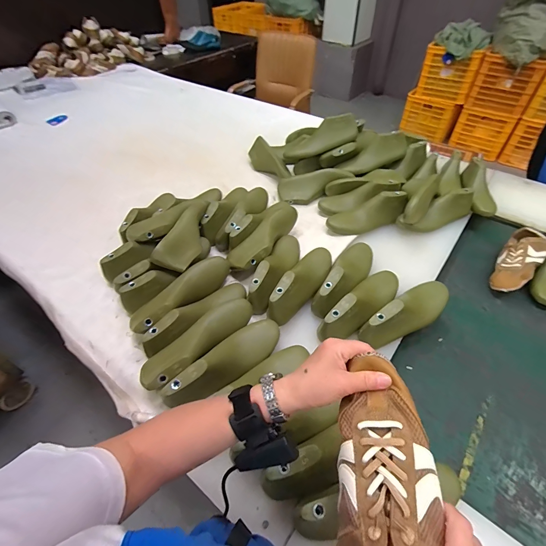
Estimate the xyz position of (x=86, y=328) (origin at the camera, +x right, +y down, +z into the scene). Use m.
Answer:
(-0.411, 0.123, 0.668)

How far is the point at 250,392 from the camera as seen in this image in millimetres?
342

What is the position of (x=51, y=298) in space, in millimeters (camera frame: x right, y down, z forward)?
(-520, 60, 714)

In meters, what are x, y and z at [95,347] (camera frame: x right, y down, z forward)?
(-0.384, 0.161, 0.656)

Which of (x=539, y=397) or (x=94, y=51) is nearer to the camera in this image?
(x=539, y=397)

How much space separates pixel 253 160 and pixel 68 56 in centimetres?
165.0

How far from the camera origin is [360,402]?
324mm

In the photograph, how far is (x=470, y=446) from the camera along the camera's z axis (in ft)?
1.868

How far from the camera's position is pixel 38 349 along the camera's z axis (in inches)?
58.26

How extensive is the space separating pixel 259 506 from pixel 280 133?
1.414 m

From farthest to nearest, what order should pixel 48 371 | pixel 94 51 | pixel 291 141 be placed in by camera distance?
1. pixel 94 51
2. pixel 48 371
3. pixel 291 141

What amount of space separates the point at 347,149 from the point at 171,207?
0.592 meters

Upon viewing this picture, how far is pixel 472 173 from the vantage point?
99.4 cm

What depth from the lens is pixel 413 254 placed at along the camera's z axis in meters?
0.850

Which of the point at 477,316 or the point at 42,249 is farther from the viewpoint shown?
the point at 42,249

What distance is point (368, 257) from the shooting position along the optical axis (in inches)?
31.06

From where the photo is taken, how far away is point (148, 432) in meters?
0.330

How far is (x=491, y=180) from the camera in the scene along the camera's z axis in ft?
3.590

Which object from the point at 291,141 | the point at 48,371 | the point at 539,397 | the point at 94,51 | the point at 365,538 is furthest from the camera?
the point at 94,51

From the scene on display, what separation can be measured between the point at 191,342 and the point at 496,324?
2.377ft

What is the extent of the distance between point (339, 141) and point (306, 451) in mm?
930

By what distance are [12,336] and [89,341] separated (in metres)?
1.097

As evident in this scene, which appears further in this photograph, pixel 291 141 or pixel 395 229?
pixel 291 141
